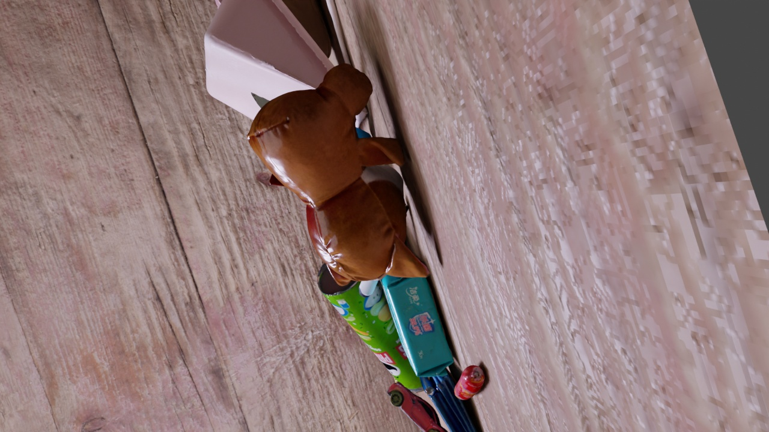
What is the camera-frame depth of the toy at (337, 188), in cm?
50.3
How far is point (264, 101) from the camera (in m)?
0.585
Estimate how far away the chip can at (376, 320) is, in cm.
73.1
